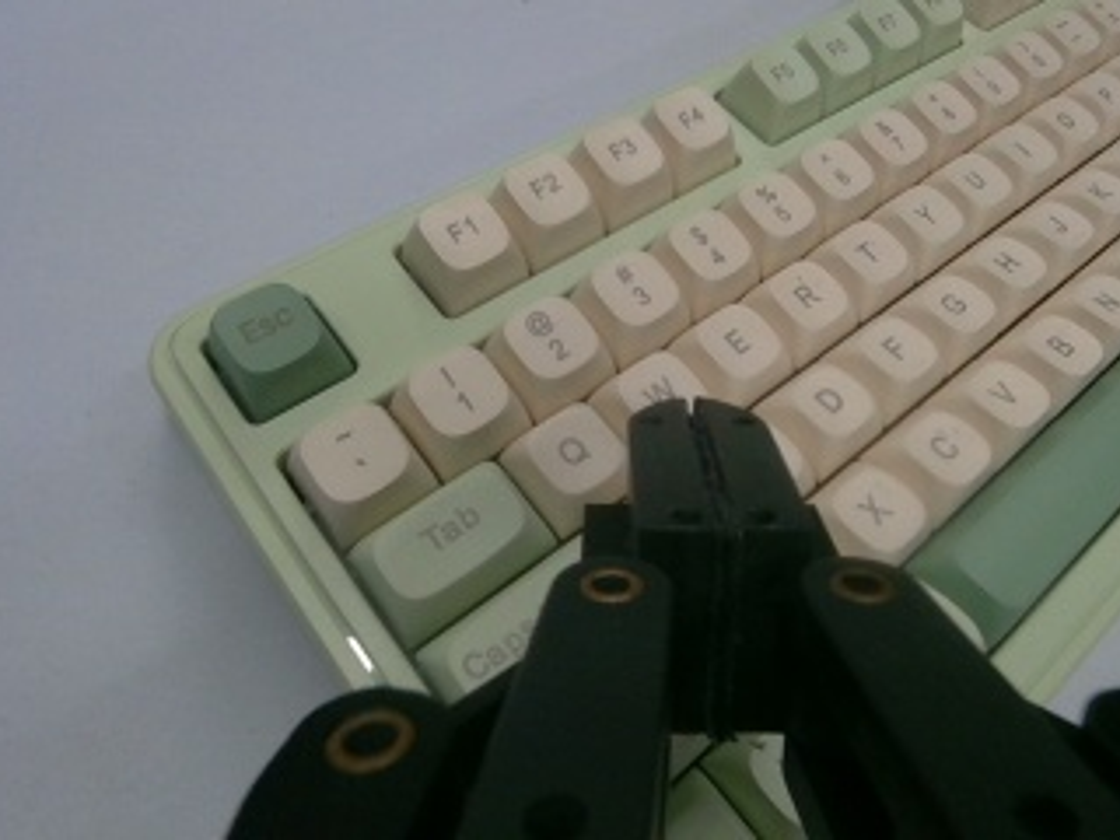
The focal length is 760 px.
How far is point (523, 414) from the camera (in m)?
0.128
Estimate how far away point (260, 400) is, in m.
0.123
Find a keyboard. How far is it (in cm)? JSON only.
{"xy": [960, 236], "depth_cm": 16.1}
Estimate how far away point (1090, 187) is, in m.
0.173
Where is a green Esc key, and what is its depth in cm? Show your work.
Location: (281, 358)
Edge pixels: (243, 294), (304, 400)
Size in pixels = sqrt((304 - 243)^2 + (400 - 294)^2) = 122 px
True size: about 2.0 cm
Depth = focal length * true size / size in pixels = 760 * 2.0 / 122 = 12.5 cm
